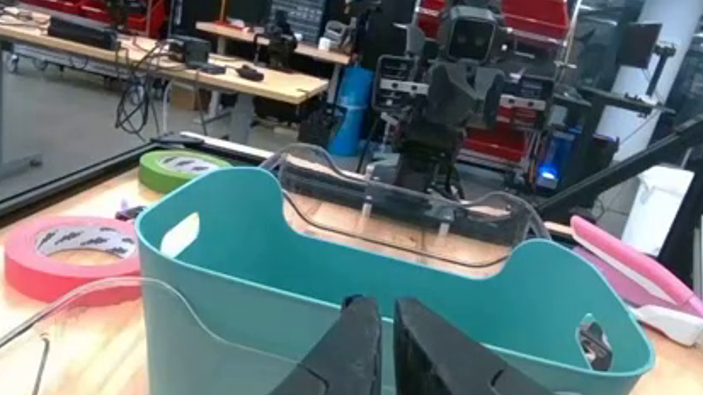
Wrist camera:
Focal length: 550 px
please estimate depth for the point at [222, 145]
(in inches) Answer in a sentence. The estimated depth of the point at [222, 145] from the camera is 33.5 in.
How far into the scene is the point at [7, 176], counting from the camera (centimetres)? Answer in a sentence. Seen from the camera, the point at [7, 176] lies at a depth of 263.8 cm.
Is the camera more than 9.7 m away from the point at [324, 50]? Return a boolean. False
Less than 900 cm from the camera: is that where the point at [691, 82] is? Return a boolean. True
